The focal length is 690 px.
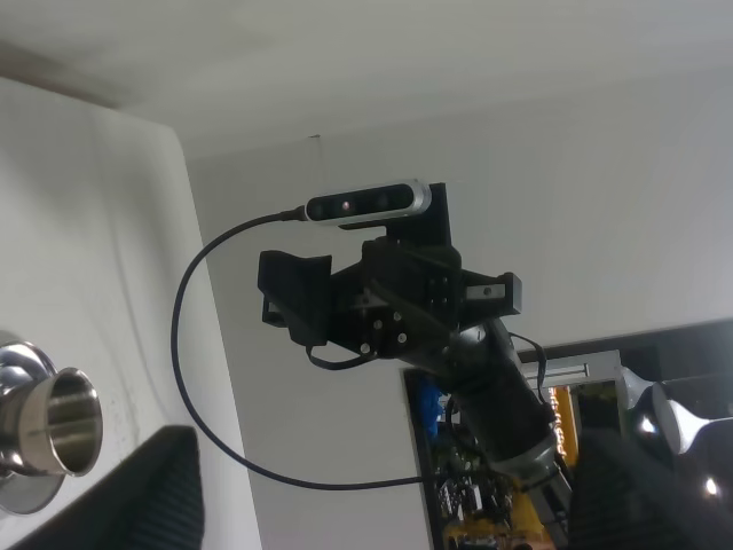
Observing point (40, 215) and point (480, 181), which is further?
point (480, 181)

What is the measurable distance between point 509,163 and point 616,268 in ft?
0.58

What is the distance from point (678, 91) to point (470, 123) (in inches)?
9.31

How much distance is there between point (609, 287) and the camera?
82.7 cm

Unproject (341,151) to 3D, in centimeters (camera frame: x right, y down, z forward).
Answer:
(-3.6, -15.1, 83.0)

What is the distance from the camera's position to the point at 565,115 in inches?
31.82

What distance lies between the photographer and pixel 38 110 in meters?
0.46

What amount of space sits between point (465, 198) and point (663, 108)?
0.24 metres

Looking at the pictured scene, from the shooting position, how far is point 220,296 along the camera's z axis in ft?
2.73

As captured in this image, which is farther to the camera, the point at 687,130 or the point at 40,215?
the point at 687,130

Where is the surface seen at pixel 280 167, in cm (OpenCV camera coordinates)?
(-11.0, -13.3, 83.3)

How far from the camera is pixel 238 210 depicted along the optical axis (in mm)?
841

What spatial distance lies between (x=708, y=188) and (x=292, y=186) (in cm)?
48.4

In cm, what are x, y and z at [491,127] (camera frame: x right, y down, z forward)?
(14.0, -17.6, 81.5)

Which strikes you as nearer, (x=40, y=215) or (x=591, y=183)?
(x=40, y=215)

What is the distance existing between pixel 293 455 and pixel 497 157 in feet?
1.43

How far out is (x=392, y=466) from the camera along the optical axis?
0.85 meters

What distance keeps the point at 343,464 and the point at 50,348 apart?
19.05 inches

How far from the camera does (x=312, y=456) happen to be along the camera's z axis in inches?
33.59

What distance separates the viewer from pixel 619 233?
821 millimetres

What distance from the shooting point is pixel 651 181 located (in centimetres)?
81.3
